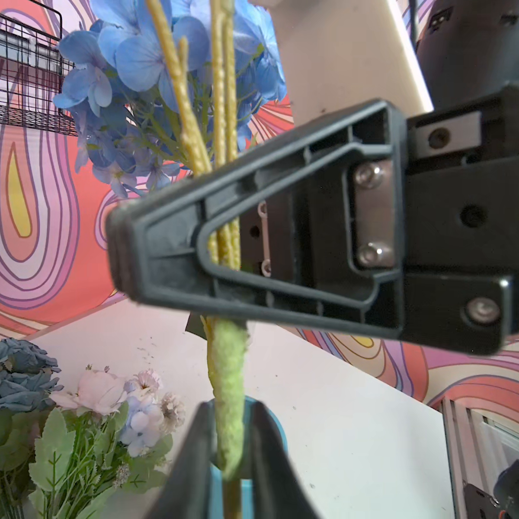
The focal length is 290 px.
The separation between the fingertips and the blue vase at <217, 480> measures 20 mm.
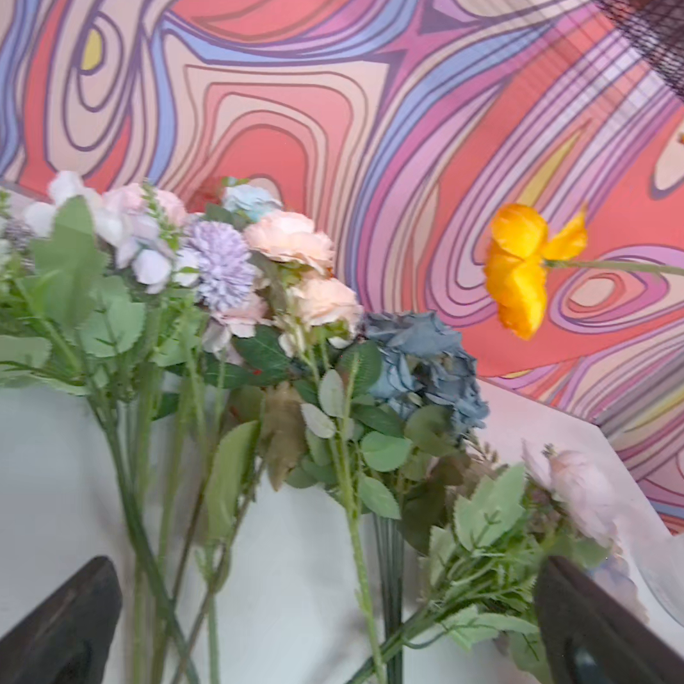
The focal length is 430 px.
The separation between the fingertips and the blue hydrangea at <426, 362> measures 308 mm.
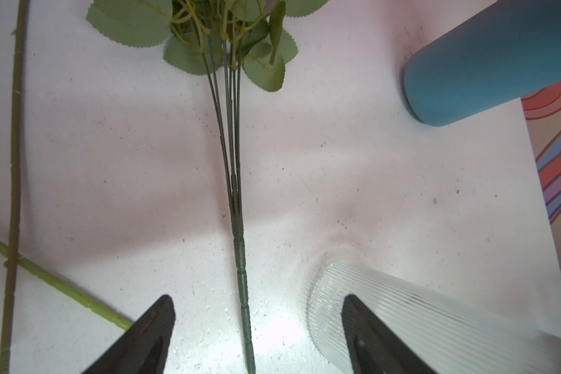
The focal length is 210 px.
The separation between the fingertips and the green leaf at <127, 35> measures 181 mm.
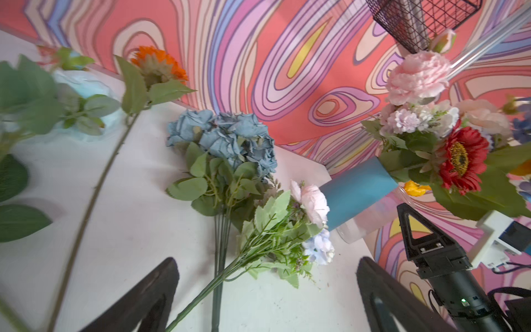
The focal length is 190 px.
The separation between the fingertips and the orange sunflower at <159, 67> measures 393 mm.
